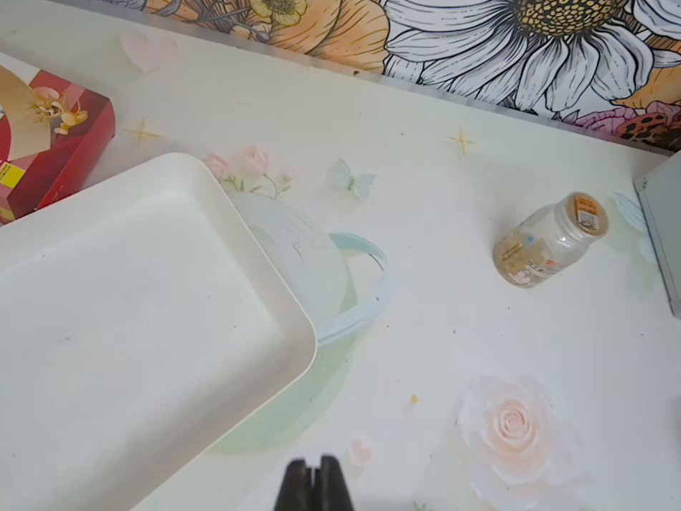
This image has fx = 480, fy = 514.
Question: Which way does the jar travel if it's shoved outward, away from the photo's middle, right or left?
Answer: right

Question: If the jar were shoved to the right across the picture, would it head toward the middle or the edge?
Answer: the edge

